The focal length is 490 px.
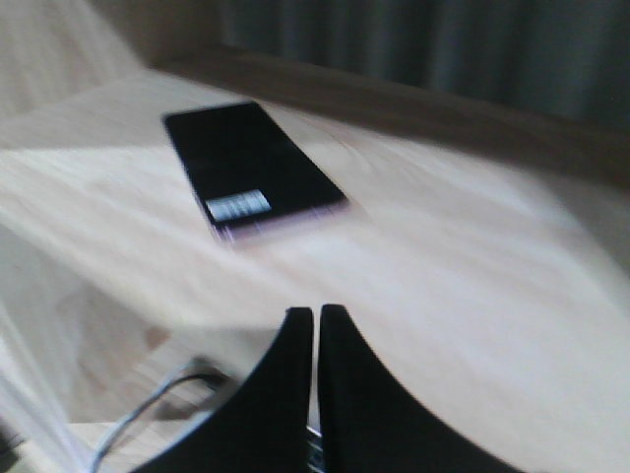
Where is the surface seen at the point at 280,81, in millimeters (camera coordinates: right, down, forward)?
(-32, -129, 452)

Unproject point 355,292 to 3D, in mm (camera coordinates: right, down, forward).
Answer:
(19, 34, 231)

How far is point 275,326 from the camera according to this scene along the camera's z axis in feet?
0.70

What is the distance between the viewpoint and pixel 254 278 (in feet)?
0.79

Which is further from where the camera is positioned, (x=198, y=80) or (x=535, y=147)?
(x=198, y=80)

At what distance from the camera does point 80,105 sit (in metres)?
0.42

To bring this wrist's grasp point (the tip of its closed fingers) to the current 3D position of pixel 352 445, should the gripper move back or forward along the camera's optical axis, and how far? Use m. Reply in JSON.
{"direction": "back", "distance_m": 0.053}

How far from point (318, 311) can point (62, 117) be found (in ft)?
1.00

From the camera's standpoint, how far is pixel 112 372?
22.44 inches

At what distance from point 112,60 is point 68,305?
241 mm

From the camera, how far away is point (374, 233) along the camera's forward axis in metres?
0.27

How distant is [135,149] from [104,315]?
25.6 cm

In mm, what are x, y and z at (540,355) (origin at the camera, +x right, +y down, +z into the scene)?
(92, 55, 200)

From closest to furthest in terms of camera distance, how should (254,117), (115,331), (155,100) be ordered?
(254,117) → (155,100) → (115,331)

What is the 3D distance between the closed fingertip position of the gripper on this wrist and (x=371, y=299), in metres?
0.11

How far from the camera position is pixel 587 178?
12.02 inches

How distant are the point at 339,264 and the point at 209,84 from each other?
0.27 m

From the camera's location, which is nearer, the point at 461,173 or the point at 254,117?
the point at 461,173

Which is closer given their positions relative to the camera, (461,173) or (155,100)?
(461,173)

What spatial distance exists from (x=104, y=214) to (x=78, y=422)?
37.7 cm

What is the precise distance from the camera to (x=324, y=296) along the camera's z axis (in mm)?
229

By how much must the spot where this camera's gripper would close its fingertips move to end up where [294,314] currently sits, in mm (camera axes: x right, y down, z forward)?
(-5, -9, -10)

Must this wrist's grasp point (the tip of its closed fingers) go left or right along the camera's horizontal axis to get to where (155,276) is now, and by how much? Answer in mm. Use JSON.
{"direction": "left", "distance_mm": 79}

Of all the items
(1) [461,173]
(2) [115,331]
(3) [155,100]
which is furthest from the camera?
(2) [115,331]

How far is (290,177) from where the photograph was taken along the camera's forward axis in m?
0.30

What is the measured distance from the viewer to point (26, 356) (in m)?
0.48

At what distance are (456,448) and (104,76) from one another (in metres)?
0.46
